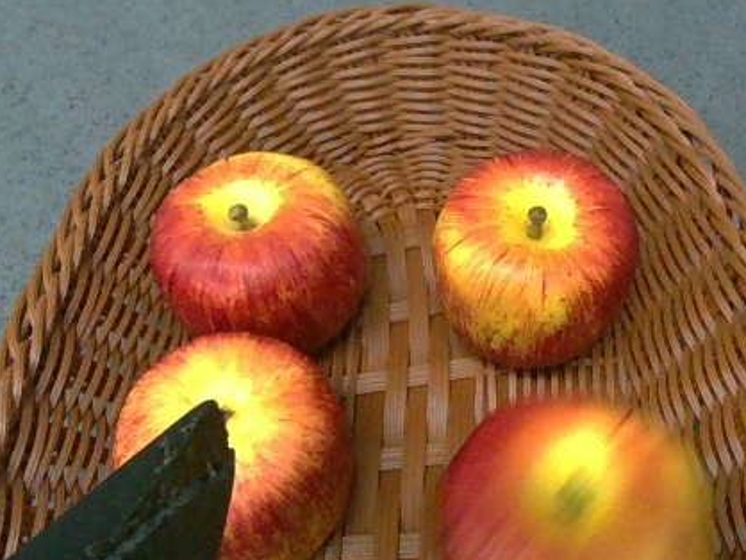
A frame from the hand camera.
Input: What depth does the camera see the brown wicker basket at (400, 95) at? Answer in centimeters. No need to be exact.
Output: About 32 cm.
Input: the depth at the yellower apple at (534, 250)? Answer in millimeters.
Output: The yellower apple at (534, 250) sits about 225 mm away.
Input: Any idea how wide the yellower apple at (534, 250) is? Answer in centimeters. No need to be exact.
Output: 7 cm or so.
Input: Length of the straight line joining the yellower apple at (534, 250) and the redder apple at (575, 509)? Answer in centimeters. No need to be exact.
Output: Roughly 9 cm.
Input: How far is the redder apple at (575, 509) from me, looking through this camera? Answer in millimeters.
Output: 164 mm, roughly.
